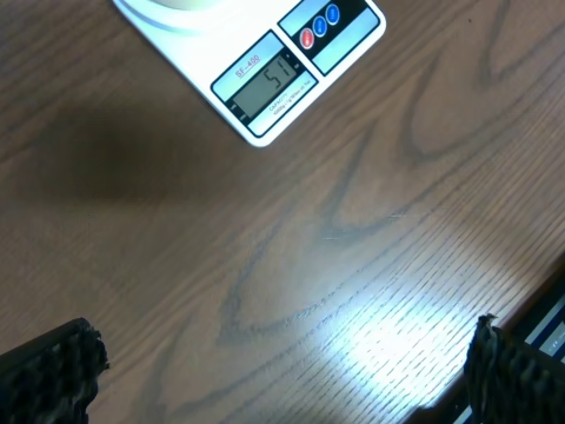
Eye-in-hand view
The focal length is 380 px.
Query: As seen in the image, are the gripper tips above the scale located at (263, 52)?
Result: No.
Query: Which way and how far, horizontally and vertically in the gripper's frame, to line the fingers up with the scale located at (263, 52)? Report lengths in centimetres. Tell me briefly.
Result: You'd move 1.9cm to the left and 5.4cm up.
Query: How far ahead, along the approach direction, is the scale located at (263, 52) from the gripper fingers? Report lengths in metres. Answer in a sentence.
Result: Projected onto the approach axis, the distance from the fingertips to the scale located at (263, 52) comes to 0.250m.
